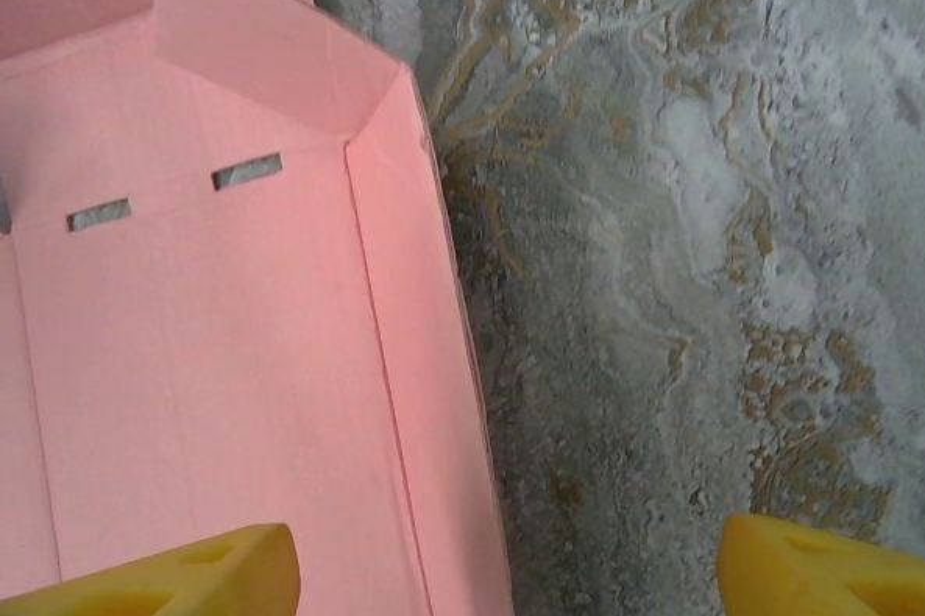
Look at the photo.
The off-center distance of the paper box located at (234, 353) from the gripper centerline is 2.7 in to the left.
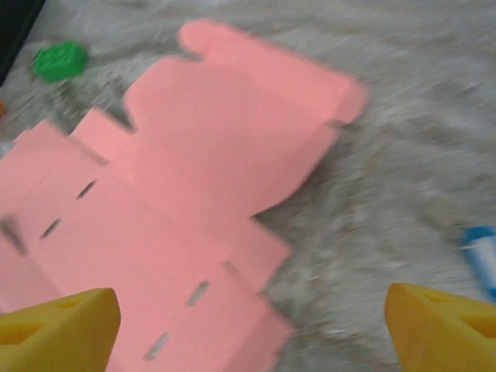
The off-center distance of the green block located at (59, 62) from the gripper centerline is 8.1 in to the left.
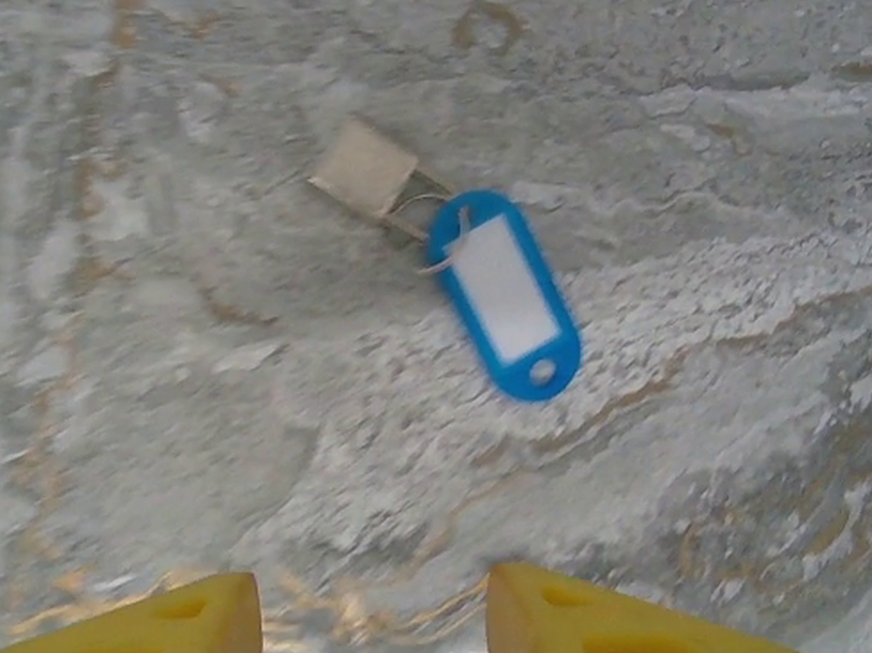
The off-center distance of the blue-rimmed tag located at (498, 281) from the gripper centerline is 1.1 in to the right.
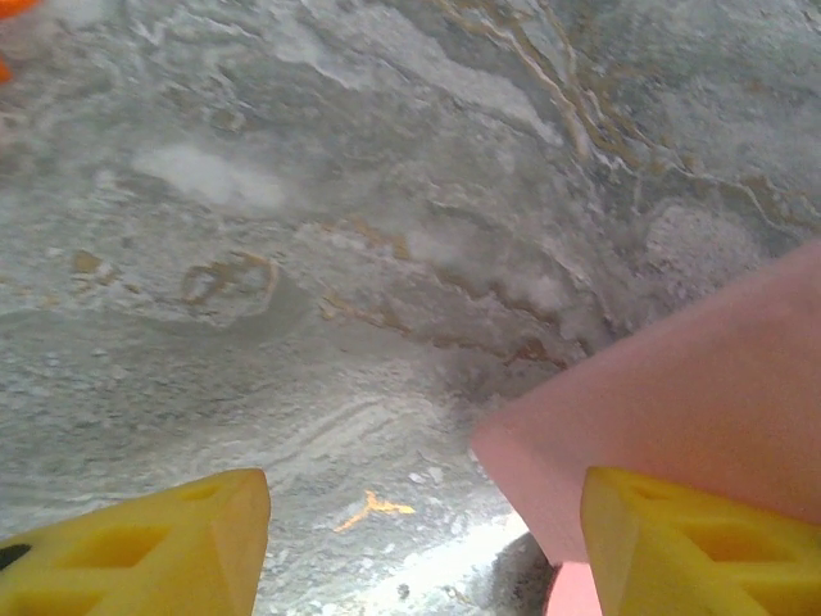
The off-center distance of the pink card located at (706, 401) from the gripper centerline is 1.6 in to the right.
